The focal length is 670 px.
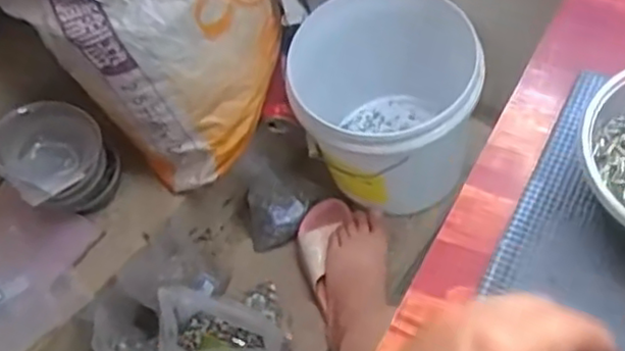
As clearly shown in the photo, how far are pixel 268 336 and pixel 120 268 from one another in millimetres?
226

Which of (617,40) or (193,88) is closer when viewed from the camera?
(617,40)

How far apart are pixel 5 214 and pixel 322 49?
0.527 m

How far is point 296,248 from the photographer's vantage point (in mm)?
1081

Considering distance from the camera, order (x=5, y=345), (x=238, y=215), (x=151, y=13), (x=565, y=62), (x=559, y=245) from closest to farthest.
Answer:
(x=559, y=245) → (x=565, y=62) → (x=151, y=13) → (x=5, y=345) → (x=238, y=215)

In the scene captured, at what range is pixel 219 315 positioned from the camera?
1013 mm

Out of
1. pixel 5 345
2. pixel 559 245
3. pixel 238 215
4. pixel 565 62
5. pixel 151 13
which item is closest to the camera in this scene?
pixel 559 245

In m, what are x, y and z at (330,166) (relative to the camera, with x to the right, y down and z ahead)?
(0.033, -0.014, 1.123)

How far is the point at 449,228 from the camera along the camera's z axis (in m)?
0.377

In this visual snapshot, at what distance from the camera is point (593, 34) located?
1.430ft

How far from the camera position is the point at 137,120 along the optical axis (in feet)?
3.066

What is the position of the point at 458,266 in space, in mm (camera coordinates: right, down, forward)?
(81, 50, 366)

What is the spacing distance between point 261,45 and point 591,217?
2.186 feet

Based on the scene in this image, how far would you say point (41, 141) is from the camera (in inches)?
37.11

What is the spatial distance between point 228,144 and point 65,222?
10.94 inches

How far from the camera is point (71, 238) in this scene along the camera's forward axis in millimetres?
1013

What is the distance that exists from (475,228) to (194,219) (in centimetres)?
73.8

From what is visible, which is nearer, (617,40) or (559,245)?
(559,245)

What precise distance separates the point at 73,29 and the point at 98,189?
10.07 inches

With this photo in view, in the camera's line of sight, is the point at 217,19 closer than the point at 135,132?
Yes

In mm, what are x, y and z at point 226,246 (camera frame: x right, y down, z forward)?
(-139, 117, 1134)

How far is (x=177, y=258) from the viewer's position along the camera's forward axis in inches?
41.38

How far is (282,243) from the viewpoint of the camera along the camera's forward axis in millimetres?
1097
